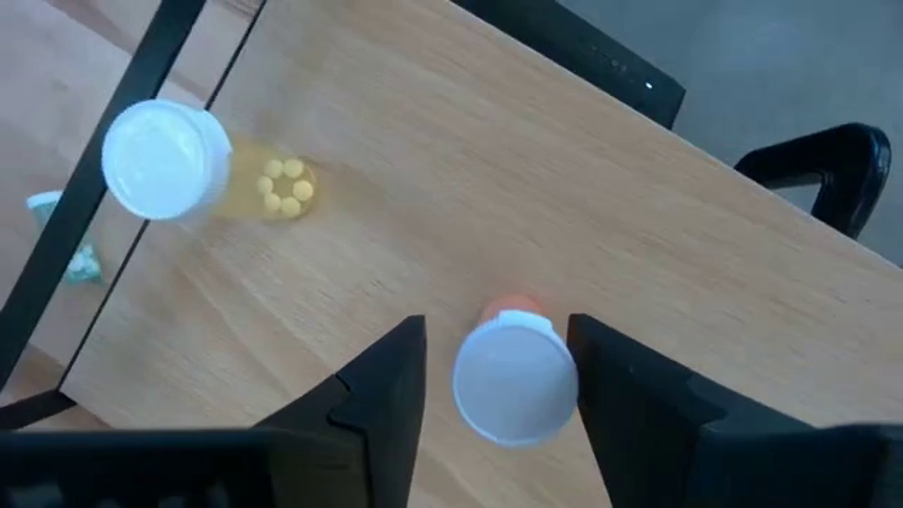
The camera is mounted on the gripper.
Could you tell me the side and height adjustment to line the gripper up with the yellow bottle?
Left: 2.8 inches, up: 1.5 inches.
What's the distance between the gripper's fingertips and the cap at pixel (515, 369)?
0.7 inches.
